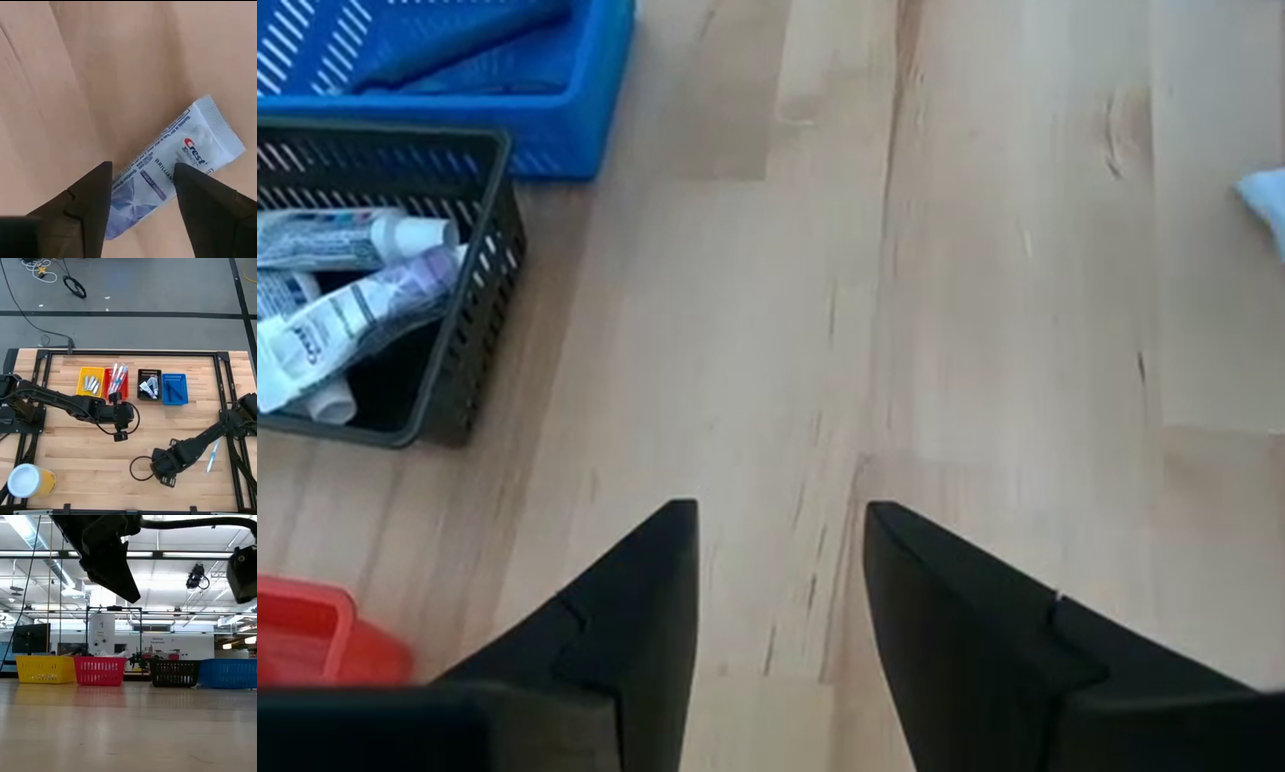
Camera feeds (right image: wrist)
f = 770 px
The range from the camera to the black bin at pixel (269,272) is 0.280 metres.
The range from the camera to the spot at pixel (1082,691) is 0.058 metres.
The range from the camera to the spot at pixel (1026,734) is 0.063 metres.
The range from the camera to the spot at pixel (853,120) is 0.304 metres.
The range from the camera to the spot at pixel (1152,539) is 0.237 metres.
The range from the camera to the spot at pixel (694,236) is 0.292 metres.
